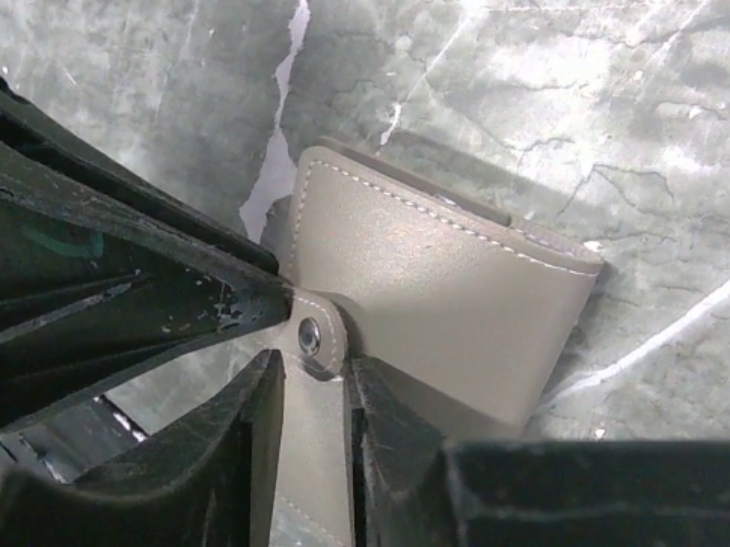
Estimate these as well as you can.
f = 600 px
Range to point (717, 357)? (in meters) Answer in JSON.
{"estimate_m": 0.122}
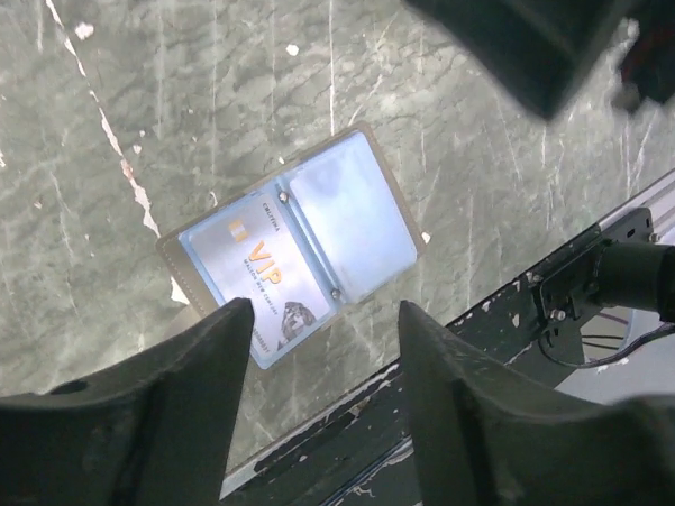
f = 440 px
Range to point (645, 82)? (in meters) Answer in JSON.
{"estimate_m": 0.130}
